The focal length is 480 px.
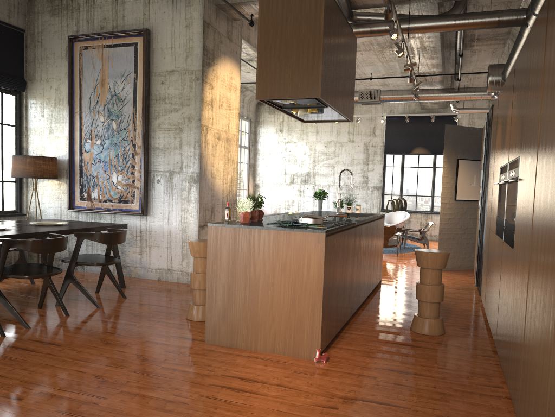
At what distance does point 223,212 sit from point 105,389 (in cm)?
520

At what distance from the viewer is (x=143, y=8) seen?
808 centimetres

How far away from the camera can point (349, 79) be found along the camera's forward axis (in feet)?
18.7

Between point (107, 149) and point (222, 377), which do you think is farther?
point (107, 149)

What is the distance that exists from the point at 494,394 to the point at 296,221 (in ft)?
8.66

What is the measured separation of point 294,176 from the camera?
19.0 metres

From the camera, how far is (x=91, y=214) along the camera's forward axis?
28.5ft

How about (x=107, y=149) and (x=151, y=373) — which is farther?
(x=107, y=149)

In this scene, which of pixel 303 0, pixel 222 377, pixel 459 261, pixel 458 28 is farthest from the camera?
pixel 459 261

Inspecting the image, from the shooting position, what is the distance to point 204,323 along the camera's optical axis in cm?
575

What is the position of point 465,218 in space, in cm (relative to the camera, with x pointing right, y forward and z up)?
(414, 1055, 13)

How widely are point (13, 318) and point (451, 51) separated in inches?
447

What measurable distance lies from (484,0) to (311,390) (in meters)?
8.24

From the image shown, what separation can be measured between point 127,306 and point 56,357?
1.94 m

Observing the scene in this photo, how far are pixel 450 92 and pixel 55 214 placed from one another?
10.2 metres

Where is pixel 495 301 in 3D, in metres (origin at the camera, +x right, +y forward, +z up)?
(2.40, 5.29, -0.85)

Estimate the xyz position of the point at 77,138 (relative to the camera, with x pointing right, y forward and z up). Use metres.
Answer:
(-3.60, 8.63, 1.53)

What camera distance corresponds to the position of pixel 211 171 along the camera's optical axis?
27.2 ft

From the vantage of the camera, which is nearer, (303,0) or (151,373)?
(151,373)

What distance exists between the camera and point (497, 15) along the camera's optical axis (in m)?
7.31

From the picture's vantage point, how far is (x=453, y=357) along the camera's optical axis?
4877 millimetres

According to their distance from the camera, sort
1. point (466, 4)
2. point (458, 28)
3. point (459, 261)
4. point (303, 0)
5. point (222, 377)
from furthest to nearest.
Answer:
point (459, 261) > point (466, 4) > point (458, 28) > point (303, 0) > point (222, 377)

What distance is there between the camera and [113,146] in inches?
330
